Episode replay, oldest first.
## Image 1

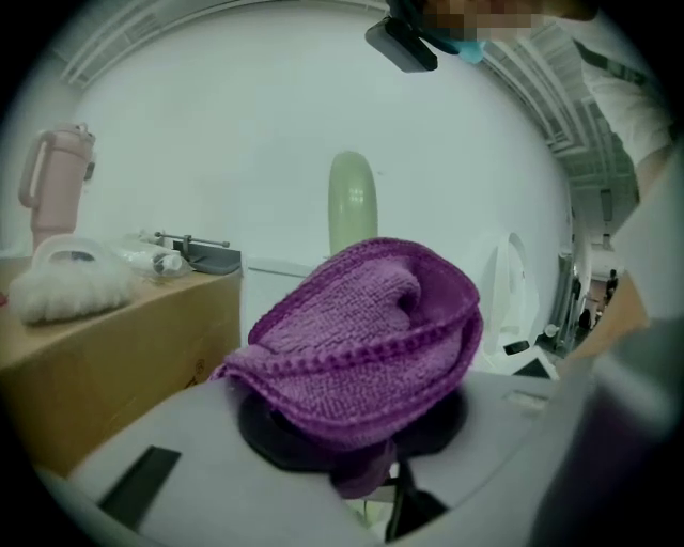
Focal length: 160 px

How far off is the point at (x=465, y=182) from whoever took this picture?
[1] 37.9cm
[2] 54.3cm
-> 2
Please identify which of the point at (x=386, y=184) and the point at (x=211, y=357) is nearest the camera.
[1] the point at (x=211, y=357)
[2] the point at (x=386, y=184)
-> 1
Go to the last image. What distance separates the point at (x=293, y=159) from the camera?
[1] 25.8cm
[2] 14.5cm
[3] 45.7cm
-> 3
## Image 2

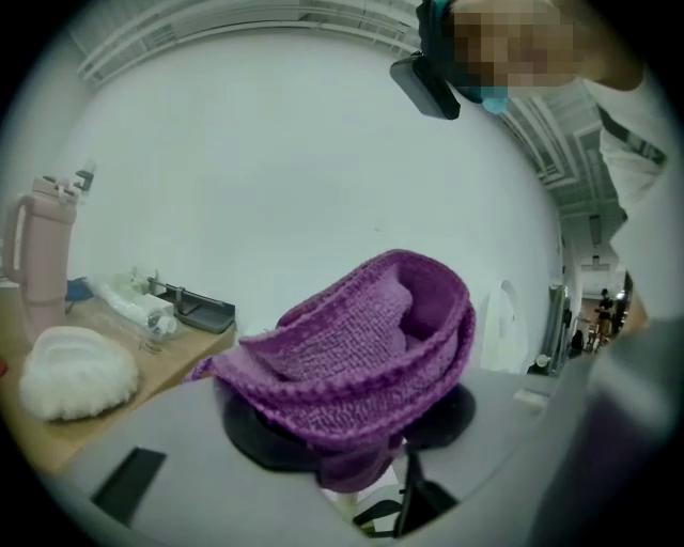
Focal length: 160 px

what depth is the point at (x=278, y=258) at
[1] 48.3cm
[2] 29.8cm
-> 1
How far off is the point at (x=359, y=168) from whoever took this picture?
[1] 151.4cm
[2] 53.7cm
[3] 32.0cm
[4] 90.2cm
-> 2
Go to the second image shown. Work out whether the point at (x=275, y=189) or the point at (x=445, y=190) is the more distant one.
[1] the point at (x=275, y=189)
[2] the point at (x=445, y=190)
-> 2
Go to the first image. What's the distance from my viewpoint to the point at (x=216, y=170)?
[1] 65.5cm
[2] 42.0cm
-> 2
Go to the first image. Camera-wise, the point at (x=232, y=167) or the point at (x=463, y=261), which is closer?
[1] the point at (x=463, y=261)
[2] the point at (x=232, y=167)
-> 2
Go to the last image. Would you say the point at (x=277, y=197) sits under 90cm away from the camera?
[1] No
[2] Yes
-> 2
